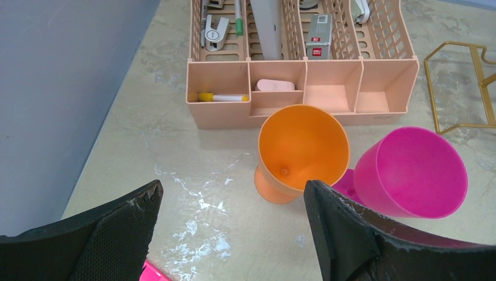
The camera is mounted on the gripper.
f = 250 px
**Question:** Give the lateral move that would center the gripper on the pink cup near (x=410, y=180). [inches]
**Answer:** 7.2 in right.

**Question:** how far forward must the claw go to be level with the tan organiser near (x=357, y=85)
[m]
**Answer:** 0.228 m.

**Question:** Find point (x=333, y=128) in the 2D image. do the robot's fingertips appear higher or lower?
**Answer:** Lower.

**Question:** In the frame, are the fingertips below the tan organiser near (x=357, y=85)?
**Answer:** Yes.

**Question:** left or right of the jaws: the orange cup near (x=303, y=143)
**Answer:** Right.

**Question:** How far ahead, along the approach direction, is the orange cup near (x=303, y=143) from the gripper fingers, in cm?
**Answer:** 11.4 cm.

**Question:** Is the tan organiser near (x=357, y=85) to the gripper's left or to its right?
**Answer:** Right.

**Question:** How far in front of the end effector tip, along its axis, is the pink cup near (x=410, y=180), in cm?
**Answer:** 7.3 cm.

